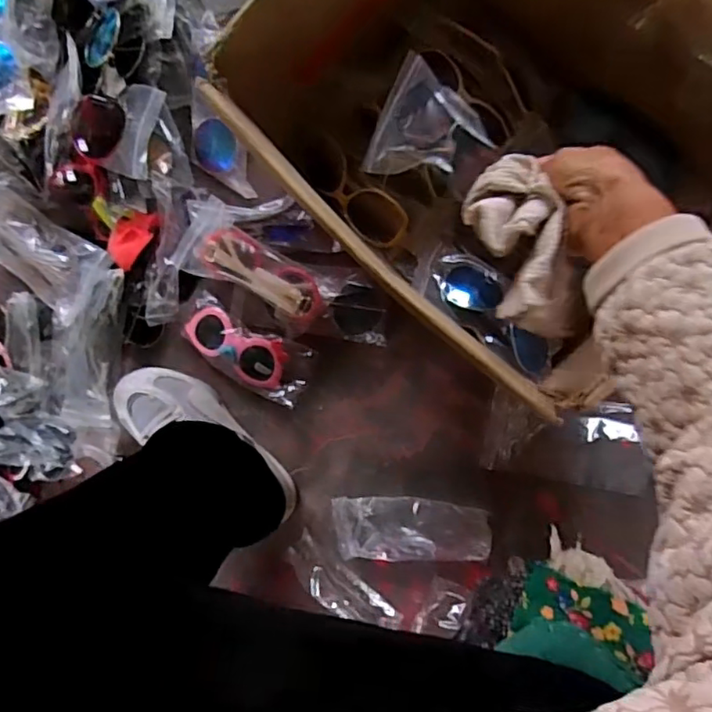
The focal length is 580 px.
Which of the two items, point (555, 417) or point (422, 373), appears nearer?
point (555, 417)

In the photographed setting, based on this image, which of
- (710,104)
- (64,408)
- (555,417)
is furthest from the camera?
(64,408)

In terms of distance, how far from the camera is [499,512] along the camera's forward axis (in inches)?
25.46

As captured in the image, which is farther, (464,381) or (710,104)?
(464,381)

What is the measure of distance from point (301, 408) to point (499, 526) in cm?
25.9

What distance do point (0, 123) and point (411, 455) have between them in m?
0.59

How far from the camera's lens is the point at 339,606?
0.66 meters

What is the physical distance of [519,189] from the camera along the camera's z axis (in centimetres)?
41.3

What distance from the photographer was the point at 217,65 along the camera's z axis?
0.44 m

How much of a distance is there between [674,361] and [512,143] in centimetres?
35.8

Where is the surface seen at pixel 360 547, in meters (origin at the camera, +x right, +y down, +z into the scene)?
(0.005, 0.217, 0.662)

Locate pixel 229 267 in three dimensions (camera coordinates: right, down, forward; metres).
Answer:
(-0.139, -0.097, 0.642)

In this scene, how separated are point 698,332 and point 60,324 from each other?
2.194 feet

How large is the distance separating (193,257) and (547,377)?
1.314ft

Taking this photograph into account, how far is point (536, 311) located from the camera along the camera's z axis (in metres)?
0.40

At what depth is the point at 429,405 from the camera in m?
0.67

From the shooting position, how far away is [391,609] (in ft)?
2.19

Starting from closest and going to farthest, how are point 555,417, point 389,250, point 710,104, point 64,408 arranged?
point 555,417
point 710,104
point 389,250
point 64,408

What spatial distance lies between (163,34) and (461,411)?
540 mm

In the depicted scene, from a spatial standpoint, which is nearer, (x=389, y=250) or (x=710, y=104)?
(x=710, y=104)

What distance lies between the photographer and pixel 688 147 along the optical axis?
52.6 cm

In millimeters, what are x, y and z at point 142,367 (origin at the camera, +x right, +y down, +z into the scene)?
(-262, 14, 716)

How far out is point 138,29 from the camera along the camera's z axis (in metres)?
0.65
